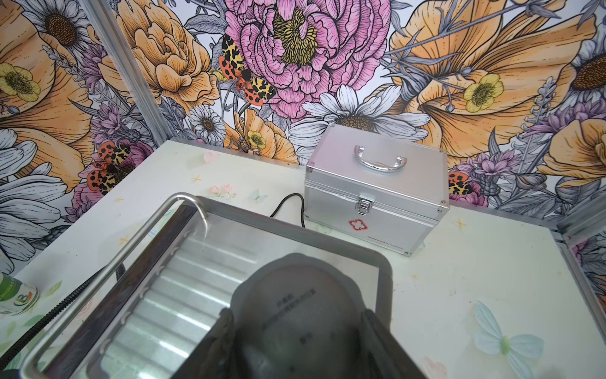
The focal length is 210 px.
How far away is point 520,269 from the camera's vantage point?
17.87 inches

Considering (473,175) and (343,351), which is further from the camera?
(473,175)

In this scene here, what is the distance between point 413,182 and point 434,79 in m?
0.206

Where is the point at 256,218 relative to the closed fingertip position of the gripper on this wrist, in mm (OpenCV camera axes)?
(-39, -33, 102)

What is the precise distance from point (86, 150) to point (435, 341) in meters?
0.880

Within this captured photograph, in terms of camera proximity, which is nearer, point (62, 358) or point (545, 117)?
point (62, 358)

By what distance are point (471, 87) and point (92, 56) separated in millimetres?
847

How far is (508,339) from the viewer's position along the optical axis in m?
0.373

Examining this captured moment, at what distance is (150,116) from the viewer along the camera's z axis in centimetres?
67.6

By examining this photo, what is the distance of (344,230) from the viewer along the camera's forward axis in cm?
49.4

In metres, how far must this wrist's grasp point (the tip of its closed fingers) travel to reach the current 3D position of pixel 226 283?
0.089

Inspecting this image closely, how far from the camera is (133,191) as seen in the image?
22.97 inches

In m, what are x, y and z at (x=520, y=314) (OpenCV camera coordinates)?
(0.422, 0.204, 0.400)

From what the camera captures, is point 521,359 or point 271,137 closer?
point 521,359

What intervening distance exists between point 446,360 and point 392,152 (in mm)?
354

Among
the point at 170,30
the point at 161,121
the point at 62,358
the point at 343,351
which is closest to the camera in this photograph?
the point at 343,351

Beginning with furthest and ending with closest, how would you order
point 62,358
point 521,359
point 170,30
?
point 170,30 > point 521,359 > point 62,358

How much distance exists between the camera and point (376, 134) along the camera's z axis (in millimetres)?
475

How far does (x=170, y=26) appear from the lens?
0.497m

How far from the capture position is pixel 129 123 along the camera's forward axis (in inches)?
24.71

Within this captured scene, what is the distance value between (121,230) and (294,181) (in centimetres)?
44.2

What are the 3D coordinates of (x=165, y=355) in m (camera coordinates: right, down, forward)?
(-0.085, 0.095, 0.137)

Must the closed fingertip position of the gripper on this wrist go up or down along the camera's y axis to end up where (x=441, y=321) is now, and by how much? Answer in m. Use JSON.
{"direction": "down", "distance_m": 0.161}

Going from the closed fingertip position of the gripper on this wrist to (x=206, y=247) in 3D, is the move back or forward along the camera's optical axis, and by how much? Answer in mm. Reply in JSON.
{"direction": "forward", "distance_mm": 86}

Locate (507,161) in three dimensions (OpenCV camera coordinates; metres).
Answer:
(0.477, -0.079, 0.479)

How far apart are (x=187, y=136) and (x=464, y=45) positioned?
765mm

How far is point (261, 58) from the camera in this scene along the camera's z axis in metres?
0.488
